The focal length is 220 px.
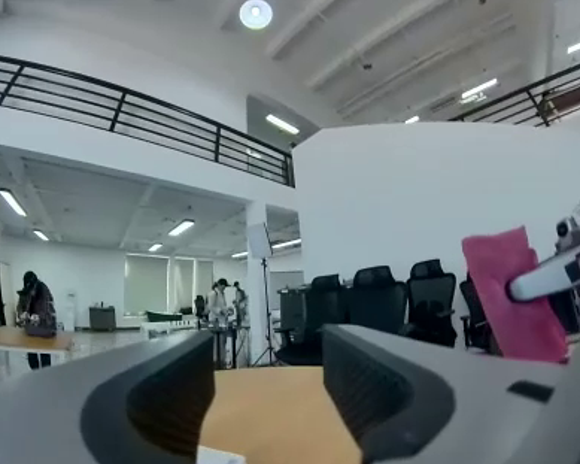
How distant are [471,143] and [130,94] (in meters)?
4.33

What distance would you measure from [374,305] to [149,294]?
6245 mm

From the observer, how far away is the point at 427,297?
6.231 feet

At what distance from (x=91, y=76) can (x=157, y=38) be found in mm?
1569

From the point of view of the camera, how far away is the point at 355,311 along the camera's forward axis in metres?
1.80

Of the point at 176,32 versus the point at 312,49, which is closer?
the point at 176,32

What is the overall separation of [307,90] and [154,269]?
21.800 ft

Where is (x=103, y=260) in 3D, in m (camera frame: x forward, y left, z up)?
(4.990, 5.032, -0.846)

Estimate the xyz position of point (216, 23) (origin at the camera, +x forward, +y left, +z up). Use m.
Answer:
(3.327, 1.399, 4.190)

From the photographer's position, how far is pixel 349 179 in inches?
129.10

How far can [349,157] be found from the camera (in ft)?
10.90

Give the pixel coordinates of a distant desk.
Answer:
(20,342)

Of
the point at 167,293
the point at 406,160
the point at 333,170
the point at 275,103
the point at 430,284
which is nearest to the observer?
the point at 430,284

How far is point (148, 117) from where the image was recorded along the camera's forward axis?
8.282 ft

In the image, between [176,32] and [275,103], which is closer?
[176,32]

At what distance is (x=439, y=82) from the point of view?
5.20 meters

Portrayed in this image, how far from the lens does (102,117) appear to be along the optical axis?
2.02 meters

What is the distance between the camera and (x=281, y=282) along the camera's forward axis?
445.3cm
